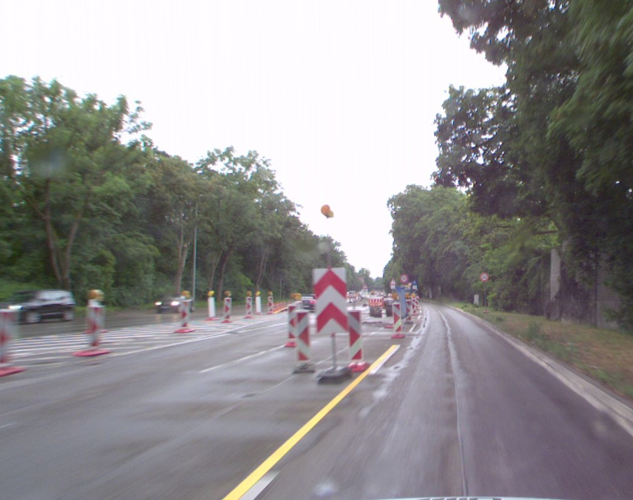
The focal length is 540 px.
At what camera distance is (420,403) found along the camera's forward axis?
290 inches

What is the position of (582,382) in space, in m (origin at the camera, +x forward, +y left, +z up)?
(7.55, -4.10, -2.01)

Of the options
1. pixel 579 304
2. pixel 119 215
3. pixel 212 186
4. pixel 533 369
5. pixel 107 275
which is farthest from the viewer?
pixel 212 186

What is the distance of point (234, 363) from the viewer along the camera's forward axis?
1299 centimetres

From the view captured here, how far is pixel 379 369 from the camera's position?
36.8 feet

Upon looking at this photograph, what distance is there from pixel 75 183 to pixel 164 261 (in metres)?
17.2

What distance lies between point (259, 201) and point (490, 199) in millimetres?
40686

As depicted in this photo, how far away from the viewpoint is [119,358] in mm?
15687

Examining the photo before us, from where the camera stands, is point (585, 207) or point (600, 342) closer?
point (600, 342)

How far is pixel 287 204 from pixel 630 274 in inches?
1994

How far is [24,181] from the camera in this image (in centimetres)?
3954

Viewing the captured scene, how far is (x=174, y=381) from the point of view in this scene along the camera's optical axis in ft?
34.7

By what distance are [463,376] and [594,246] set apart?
1187 centimetres

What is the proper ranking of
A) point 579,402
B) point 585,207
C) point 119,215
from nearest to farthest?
point 579,402
point 585,207
point 119,215

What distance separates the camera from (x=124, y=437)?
6.50 m

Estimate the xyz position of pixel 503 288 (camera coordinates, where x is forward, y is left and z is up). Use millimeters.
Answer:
(40551, -14888, -2889)

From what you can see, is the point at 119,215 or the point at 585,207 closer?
the point at 585,207

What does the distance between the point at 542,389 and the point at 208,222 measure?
5872 centimetres

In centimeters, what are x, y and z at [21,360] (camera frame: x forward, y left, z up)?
(1430, 644, -258)

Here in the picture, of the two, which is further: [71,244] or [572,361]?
[71,244]

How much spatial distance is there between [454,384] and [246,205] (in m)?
50.7

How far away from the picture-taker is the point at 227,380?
34.7ft

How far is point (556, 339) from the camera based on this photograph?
13749 millimetres
